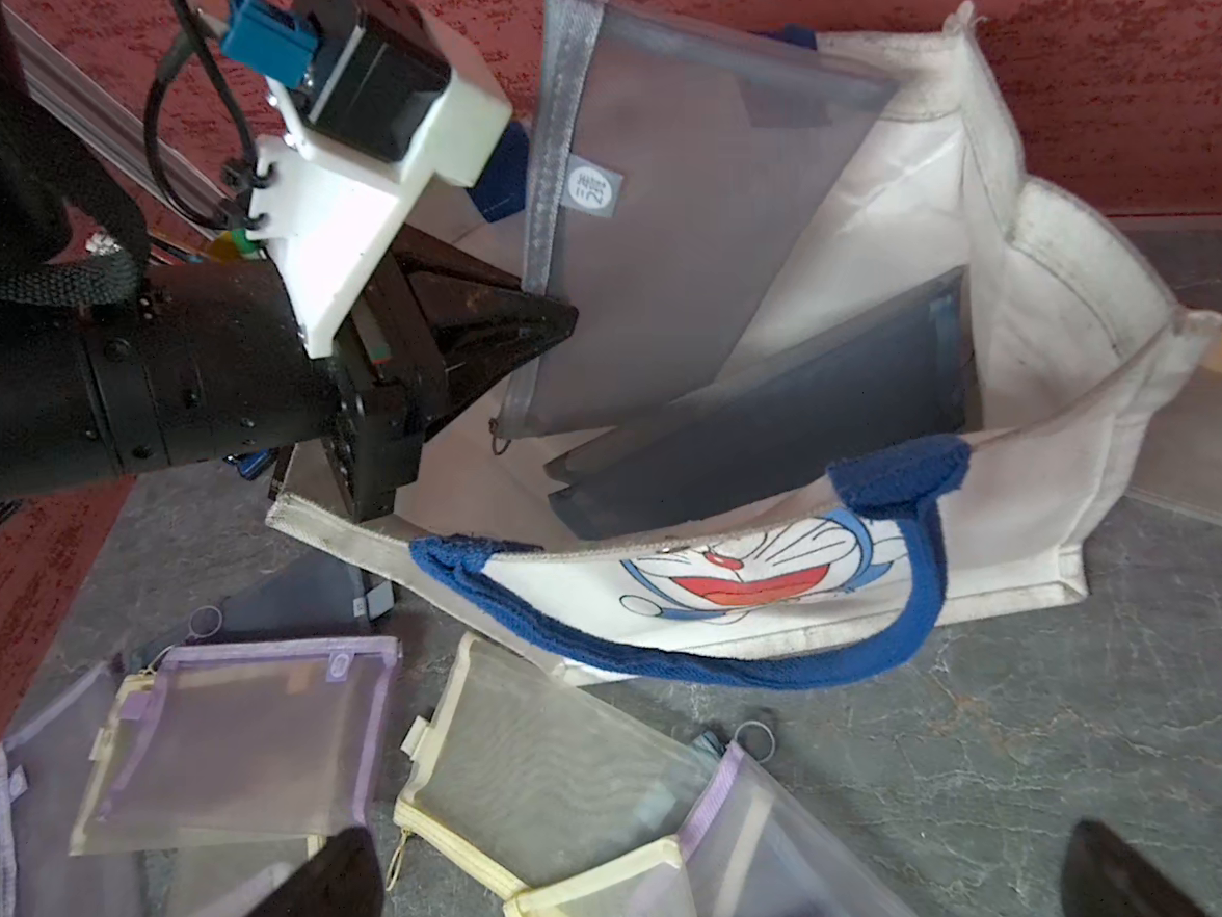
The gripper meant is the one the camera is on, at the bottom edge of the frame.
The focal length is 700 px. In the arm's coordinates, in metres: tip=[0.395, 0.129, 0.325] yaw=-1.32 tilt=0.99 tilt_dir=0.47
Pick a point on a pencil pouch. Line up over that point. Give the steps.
Pencil pouch: pixel (672, 220)
Where the gripper would land: (897, 876)
Error right in the picture ≈ -0.042 m
Error up in the picture ≈ 0.208 m
Picture right, in the arm's axes = (cos(yaw), sin(yaw)) = (cos(-1.32), sin(-1.32)) = (0.248, -0.969)
Picture up, in the arm's axes = (-sin(yaw), cos(yaw)) = (0.969, 0.248)
Move = error right · picture right + error up · picture up = -0.042 · (0.248, -0.969) + 0.208 · (0.969, 0.248) = (0.191, 0.092) m
Goal = tip + move = (0.395, 0.129) + (0.191, 0.092) = (0.586, 0.221) m
Distance to move = √(0.191² + 0.092²) = 0.212 m
Lined up already (within 0.02 m)? 0.212 ≥ 0.02, so no
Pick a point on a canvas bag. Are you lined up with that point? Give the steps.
Canvas bag: pixel (1048, 296)
Where the gripper would land: (897, 876)
Error right in the picture ≈ 0.085 m
Error up in the picture ≈ 0.162 m
Picture right, in the arm's axes = (cos(yaw), sin(yaw)) = (cos(-1.32), sin(-1.32)) = (0.248, -0.969)
Picture up, in the arm's axes = (-sin(yaw), cos(yaw)) = (0.969, 0.248)
Move = error right · picture right + error up · picture up = 0.085 · (0.248, -0.969) + 0.162 · (0.969, 0.248) = (0.178, -0.042) m
Goal = tip + move = (0.395, 0.129) + (0.178, -0.042) = (0.573, 0.087) m
Distance to move = √(0.178² + (-0.042)²) = 0.183 m
Lined up (within 0.02 m)? 0.183 ≥ 0.02, so no
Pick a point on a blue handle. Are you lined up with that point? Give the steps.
Blue handle: pixel (781, 671)
Where the gripper would land: (897, 876)
Error right in the picture ≈ -0.040 m
Error up in the picture ≈ 0.082 m
Picture right, in the arm's axes = (cos(yaw), sin(yaw)) = (cos(-1.32), sin(-1.32)) = (0.248, -0.969)
Picture up, in the arm's axes = (-sin(yaw), cos(yaw)) = (0.969, 0.248)
Move = error right · picture right + error up · picture up = -0.040 · (0.248, -0.969) + 0.082 · (0.969, 0.248) = (0.070, 0.059) m
Goal = tip + move = (0.395, 0.129) + (0.070, 0.059) = (0.465, 0.188) m
Distance to move = √(0.070² + 0.059²) = 0.092 m
Lined up (within 0.02 m)? 0.092 ≥ 0.02, so no
